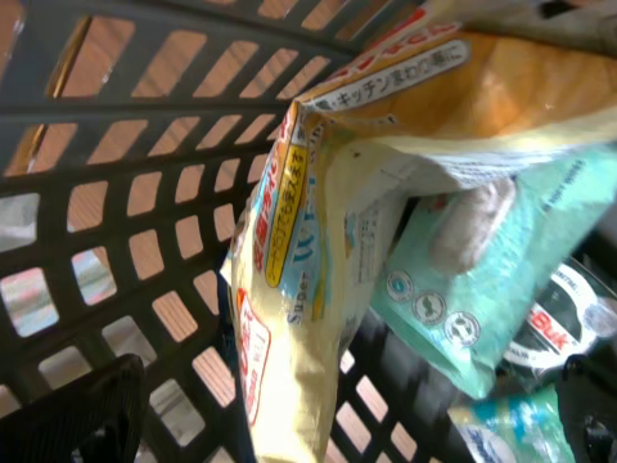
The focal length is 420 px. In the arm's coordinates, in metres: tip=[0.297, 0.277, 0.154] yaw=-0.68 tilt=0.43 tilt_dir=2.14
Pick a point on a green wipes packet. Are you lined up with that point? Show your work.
Green wipes packet: pixel (490, 237)
Where the gripper would land: (431, 253)
Error right in the image ≈ 0.022 m
Error up in the image ≈ 0.010 m
Image right, in the arm's axes = (cos(yaw), sin(yaw)) = (cos(-0.68), sin(-0.68)) = (0.778, -0.629)
Image up, in the arm's axes = (-sin(yaw), cos(yaw)) = (0.629, 0.778)
Move = error right * image right + error up * image up = 0.022 * (0.778, -0.629) + 0.010 * (0.629, 0.778) = (0.023, -0.006) m
Target = tip + move = (0.297, 0.277) + (0.023, -0.006) = (0.320, 0.271) m
Distance to move = sqrt(0.023^2 + (-0.006)^2) = 0.024 m
Lined up (within 0.02 m)? 0.024 >= 0.02, so no
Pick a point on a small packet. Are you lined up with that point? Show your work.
Small packet: pixel (581, 314)
Where the gripper would land: (431, 253)
Error right in the image ≈ 0.062 m
Error up in the image ≈ -0.027 m
Image right, in the arm's axes = (cos(yaw), sin(yaw)) = (cos(-0.68), sin(-0.68)) = (0.778, -0.629)
Image up, in the arm's axes = (-sin(yaw), cos(yaw)) = (0.629, 0.778)
Move = error right * image right + error up * image up = 0.062 * (0.778, -0.629) + (-0.027) * (0.629, 0.778) = (0.031, -0.060) m
Target = tip + move = (0.297, 0.277) + (0.031, -0.060) = (0.328, 0.217) m
Distance to move = sqrt(0.031^2 + (-0.060)^2) = 0.068 m
Lined up (within 0.02 m)? 0.068 >= 0.02, so no
